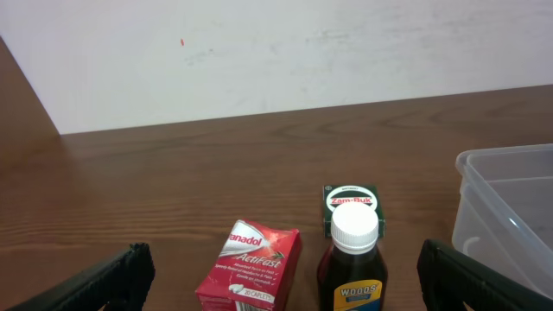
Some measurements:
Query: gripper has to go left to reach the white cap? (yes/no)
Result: no
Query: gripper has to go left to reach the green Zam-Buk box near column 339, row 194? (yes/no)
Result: no
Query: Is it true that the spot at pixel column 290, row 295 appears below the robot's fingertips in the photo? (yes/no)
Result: yes
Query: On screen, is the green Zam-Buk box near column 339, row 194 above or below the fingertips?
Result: above
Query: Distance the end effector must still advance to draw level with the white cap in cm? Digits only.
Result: 6.9
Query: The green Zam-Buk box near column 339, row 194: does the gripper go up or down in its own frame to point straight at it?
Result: down
